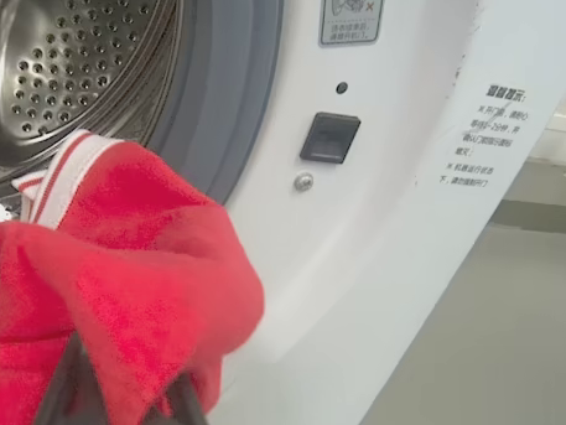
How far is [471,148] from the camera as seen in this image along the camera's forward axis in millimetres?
274

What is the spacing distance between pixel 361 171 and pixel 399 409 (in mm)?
755

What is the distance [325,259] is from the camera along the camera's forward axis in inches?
12.22

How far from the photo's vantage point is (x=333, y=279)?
307 millimetres

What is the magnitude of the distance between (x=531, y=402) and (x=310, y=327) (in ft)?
3.21

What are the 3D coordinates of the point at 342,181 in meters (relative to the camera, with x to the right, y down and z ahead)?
(0.026, -0.013, 0.295)

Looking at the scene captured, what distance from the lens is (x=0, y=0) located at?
519mm

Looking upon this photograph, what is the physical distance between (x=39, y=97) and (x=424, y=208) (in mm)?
427

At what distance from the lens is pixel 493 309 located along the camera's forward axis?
1.40 metres

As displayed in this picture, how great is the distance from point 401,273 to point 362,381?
0.07m

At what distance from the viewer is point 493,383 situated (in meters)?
1.15

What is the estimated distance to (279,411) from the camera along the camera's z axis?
34.8 cm

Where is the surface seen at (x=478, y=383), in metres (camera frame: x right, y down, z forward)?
(0.334, 0.300, 1.129)

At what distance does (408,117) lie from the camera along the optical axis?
0.896ft

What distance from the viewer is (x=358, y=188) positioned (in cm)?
29.4

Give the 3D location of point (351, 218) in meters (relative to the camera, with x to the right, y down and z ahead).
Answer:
(0.031, 0.004, 0.300)
